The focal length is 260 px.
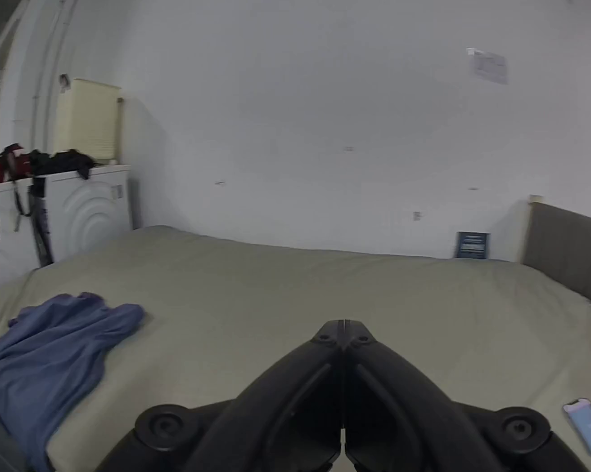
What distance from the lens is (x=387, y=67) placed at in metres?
0.932

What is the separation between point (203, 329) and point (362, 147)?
0.938 metres

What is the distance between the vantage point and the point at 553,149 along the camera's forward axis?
0.787m

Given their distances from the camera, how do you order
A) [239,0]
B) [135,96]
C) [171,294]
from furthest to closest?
[135,96] → [239,0] → [171,294]

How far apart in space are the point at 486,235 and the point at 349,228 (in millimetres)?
698

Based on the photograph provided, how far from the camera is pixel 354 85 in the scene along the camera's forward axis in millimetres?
994

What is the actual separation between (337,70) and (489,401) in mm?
1283

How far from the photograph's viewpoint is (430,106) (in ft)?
3.062

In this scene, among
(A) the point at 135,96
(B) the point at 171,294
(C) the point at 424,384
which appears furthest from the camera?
(A) the point at 135,96

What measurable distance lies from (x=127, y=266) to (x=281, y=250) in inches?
25.12

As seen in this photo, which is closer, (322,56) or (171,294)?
(171,294)

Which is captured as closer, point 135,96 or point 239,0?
point 239,0

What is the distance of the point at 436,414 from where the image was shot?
4.7 centimetres

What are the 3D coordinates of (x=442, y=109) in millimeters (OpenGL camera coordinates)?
(647, 570, -921)

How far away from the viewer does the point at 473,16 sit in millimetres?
721

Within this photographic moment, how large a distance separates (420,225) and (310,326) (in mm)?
772

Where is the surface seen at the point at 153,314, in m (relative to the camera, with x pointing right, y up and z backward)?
(-0.378, -0.209, -0.602)

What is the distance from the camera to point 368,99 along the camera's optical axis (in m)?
0.996

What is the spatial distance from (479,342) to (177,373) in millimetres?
661

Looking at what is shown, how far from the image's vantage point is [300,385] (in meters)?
0.069

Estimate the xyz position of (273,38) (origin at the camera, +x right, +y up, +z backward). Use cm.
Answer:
(-15.4, 95.6, -101.3)

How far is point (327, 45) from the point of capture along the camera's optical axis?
96.6 centimetres

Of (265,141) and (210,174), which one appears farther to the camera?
(210,174)
